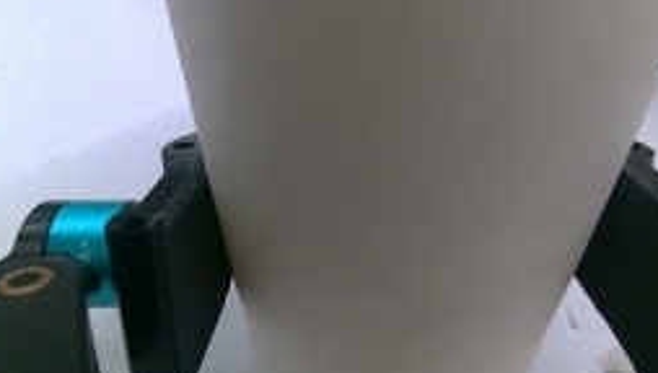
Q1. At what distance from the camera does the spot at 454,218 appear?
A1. 2.2 inches

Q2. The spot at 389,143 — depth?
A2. 1.9 inches

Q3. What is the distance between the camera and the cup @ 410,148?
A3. 1.9 inches

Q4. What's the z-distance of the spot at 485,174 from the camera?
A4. 2.0 inches

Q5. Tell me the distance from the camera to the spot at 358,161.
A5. 2.0 inches

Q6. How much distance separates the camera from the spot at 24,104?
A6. 6.3 inches

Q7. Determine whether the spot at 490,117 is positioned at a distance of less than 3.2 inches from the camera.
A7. yes

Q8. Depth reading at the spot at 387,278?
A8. 2.4 inches

